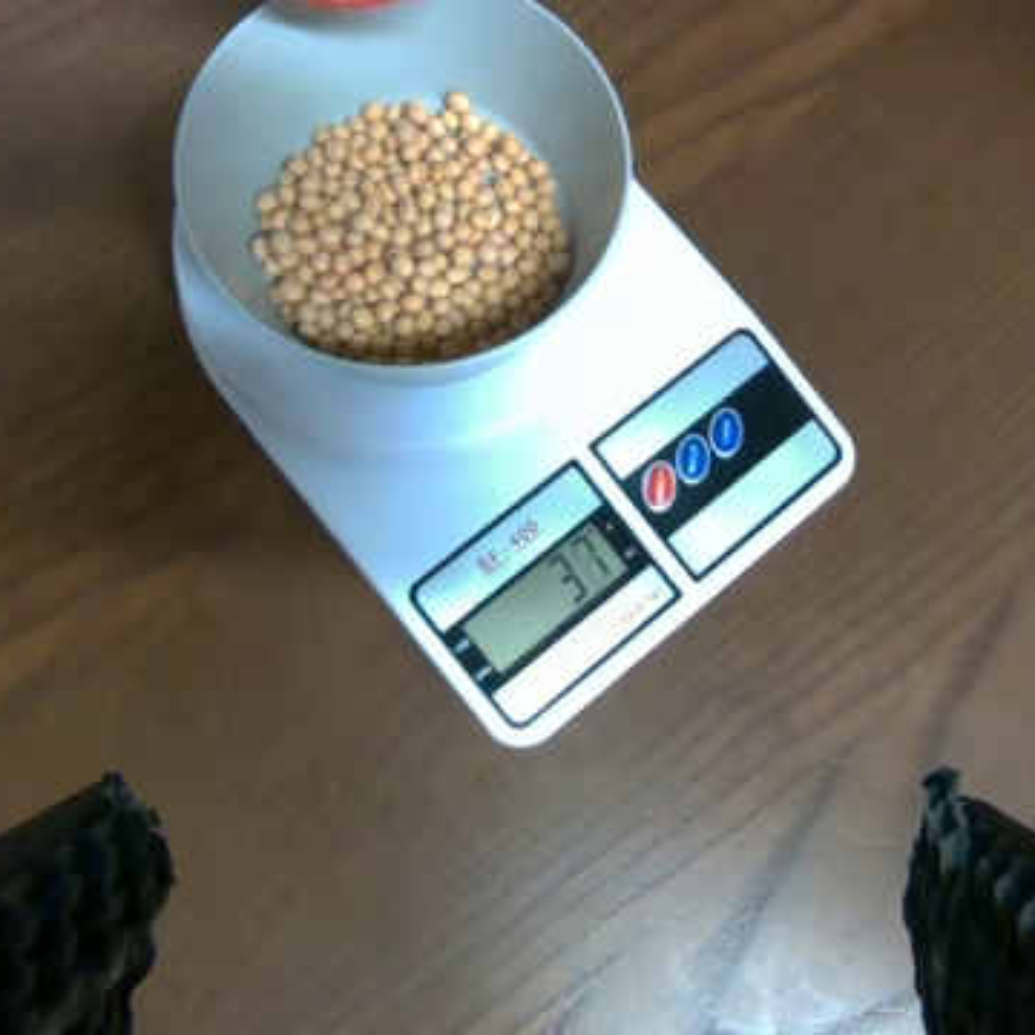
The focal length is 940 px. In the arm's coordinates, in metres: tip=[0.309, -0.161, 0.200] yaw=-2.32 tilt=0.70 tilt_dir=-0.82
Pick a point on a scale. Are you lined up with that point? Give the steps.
Scale: at (553, 484)
Where the gripper would land if lowered straight down: (500, 779)
Gap right in the image ≈ 0.015 m
Gap up in the image ≈ 0.090 m
Image right, in the arm's axes = (cos(yaw), sin(yaw)) = (cos(-2.32), sin(-2.32)) = (-0.681, -0.732)
Image up, in the arm's axes = (-sin(yaw), cos(yaw)) = (0.732, -0.681)
Move = gap right × image right + gap up × image up = 0.015 × (-0.681, -0.732) + 0.090 × (0.732, -0.681) = (0.056, -0.072) m
Goal = tip + move = (0.309, -0.161) + (0.056, -0.072) = (0.365, -0.233) m
Length of the move = √(0.056² + (-0.072)²) = 0.091 m
Lined up (within 0.02 m)? 0.091 ≥ 0.02, so no
